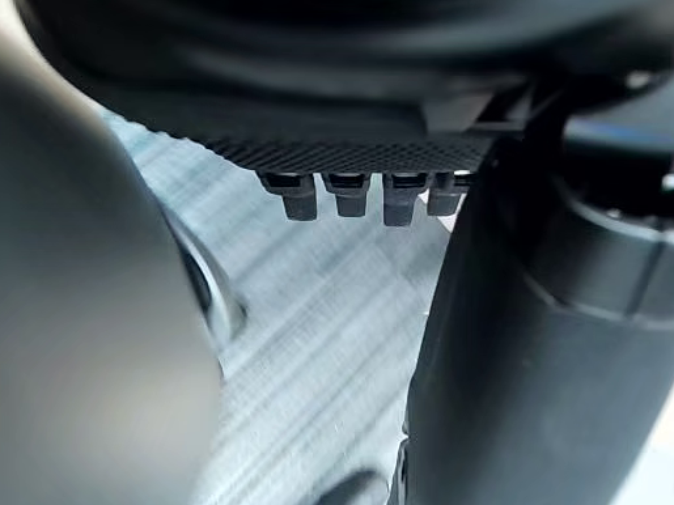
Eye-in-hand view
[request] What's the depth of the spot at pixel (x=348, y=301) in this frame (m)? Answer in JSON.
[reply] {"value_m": 0.624}
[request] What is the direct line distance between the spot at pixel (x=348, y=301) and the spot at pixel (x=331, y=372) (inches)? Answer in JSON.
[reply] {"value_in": 4.5}
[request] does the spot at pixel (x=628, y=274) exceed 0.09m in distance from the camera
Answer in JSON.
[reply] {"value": false}
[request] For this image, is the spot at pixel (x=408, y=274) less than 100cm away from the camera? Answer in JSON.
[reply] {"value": true}
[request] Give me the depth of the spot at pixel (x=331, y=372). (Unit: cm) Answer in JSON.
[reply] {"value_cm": 59.6}
